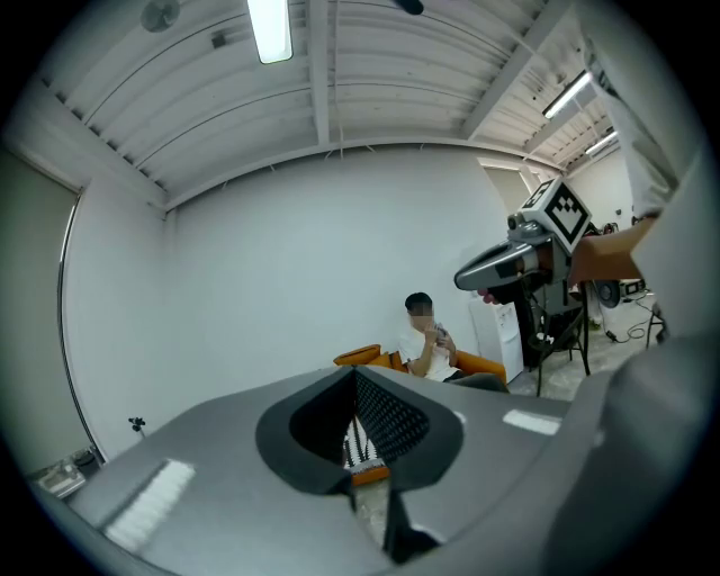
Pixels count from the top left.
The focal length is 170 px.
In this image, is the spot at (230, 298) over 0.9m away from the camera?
Yes.
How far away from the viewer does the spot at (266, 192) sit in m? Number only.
1.46
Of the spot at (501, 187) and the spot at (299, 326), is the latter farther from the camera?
No.
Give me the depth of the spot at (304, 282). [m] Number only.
1.40
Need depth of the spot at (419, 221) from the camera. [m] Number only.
1.58
